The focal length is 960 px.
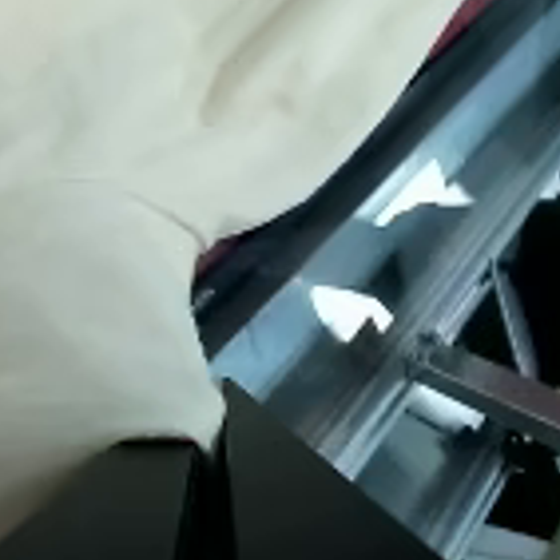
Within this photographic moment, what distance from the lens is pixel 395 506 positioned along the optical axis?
612 millimetres

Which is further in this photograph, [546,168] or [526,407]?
[546,168]

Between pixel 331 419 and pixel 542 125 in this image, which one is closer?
pixel 331 419

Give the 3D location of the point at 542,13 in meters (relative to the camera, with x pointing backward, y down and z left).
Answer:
(-0.770, -0.211, -0.207)

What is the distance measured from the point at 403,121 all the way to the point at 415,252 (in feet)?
0.282

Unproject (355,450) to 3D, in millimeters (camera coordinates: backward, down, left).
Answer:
(-552, 98, -43)

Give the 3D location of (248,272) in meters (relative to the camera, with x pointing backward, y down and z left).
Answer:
(-0.514, -0.004, 0.017)

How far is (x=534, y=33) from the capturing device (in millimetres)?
755

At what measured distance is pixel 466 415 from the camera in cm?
68.3

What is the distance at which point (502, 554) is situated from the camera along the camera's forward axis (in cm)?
69.9

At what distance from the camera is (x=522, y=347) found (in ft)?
2.334

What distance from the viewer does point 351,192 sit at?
1.895 ft

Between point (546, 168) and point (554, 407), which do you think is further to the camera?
point (546, 168)

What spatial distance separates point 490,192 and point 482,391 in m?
0.218

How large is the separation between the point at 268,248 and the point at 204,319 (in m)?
0.064

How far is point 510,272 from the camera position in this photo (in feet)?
2.264

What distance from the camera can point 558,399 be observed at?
527 millimetres

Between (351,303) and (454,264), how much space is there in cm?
12.5

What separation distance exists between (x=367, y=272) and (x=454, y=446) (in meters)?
0.164

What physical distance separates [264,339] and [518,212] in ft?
0.930

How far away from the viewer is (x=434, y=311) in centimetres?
63.3
